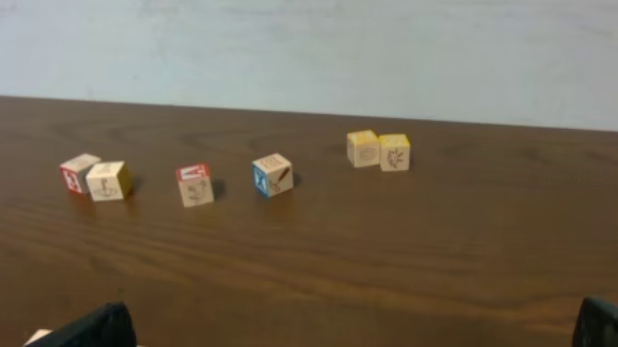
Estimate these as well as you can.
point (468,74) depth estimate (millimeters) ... 533
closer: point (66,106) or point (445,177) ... point (445,177)
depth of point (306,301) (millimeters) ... 327
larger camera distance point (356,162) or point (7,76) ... point (7,76)
